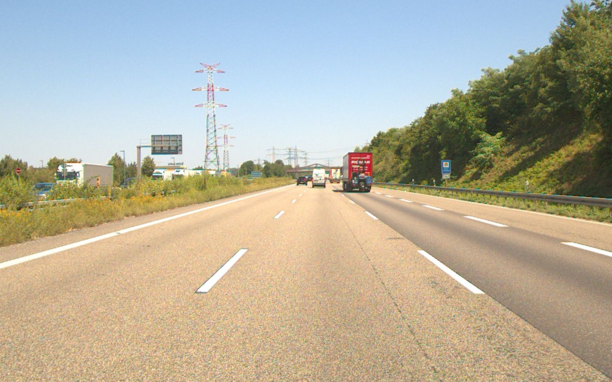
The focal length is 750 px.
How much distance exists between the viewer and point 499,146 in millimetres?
71491

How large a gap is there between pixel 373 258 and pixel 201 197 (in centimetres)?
3011

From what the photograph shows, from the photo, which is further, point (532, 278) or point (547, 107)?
point (547, 107)

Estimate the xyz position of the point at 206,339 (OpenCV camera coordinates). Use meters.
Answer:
(-0.93, 1.32, 7.09)

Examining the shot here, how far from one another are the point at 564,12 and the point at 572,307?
174ft

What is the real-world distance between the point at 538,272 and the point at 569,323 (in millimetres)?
4283

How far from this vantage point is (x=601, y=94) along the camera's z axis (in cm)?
3664

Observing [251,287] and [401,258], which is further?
[401,258]

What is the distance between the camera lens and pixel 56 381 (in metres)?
5.66

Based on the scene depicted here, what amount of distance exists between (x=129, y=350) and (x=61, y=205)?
16.9 metres

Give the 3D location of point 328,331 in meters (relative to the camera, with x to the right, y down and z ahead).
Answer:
(0.23, 1.33, 7.53)

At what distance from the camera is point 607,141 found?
4180cm

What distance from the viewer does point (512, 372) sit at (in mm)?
5901

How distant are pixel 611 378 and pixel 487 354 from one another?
3.71ft

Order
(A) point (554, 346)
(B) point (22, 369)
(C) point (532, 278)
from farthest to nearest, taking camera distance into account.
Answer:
(C) point (532, 278)
(A) point (554, 346)
(B) point (22, 369)

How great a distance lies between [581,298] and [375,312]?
9.62ft

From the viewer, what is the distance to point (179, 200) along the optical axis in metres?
37.5

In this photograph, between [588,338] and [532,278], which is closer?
[588,338]

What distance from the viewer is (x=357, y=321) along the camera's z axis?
8043 mm

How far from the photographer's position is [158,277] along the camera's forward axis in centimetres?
1142

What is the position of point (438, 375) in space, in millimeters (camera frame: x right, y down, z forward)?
(1023, 1358, 5802)

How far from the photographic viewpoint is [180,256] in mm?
14391

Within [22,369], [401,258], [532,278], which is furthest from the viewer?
[401,258]
